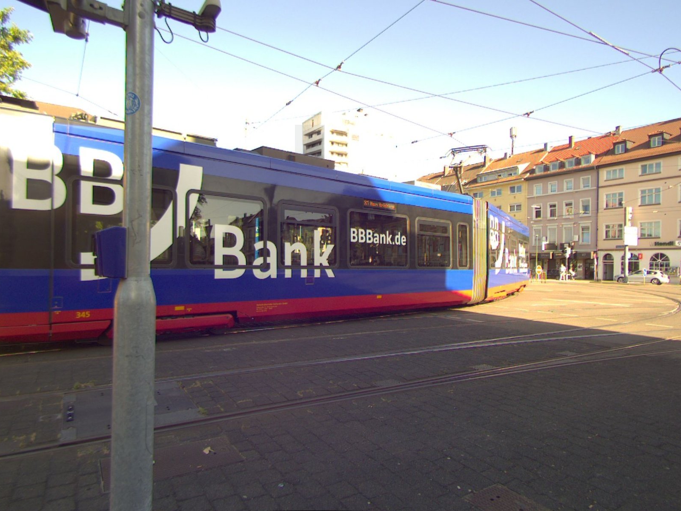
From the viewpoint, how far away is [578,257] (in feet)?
192

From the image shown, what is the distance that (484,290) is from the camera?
44.0 feet

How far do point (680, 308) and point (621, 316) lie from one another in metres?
3.91

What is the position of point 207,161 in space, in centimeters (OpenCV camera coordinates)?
(-228, -154, 705)

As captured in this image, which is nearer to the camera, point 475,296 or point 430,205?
point 430,205

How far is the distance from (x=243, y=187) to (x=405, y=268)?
4.69 metres

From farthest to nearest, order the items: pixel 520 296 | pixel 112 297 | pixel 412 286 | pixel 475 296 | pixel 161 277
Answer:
pixel 520 296 → pixel 475 296 → pixel 412 286 → pixel 161 277 → pixel 112 297

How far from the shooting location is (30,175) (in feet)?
17.4

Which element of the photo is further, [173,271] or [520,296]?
[520,296]

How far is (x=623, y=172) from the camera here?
2133 inches

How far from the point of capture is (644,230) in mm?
52610

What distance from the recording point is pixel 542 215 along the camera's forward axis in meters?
62.8

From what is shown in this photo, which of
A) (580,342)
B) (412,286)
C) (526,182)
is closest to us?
(580,342)

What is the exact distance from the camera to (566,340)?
300 inches

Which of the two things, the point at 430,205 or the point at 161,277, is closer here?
the point at 161,277

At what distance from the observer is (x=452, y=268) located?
1189cm

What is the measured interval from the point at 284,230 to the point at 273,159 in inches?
52.3

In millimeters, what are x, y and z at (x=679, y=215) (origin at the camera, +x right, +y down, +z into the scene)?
(38107, -4309, 49493)

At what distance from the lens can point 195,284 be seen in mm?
6906

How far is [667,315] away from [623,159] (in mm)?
51798

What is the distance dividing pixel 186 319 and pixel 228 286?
90 centimetres

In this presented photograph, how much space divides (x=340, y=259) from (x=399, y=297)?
220 cm

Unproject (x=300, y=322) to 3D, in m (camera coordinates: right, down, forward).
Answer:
(-0.85, 1.36, 8.79)
